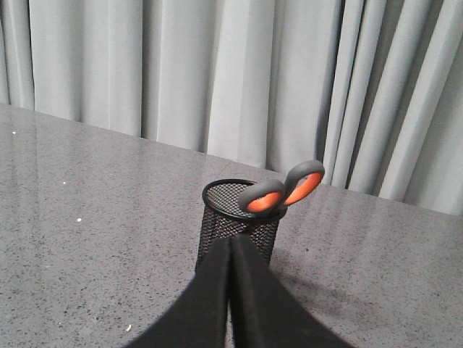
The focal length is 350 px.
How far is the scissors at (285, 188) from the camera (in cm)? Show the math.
True span ≈ 7.8 cm
Edges: (241, 209), (324, 171)
Span in pixels = √((324 − 241)² + (209 − 171)²) = 91 px
Distance from the camera = focal length × true span ÷ span in pixels = 350 × 7.8 ÷ 91 = 30.0 cm
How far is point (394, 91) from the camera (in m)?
0.619
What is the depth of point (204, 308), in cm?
7.3
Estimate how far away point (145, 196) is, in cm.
54.1
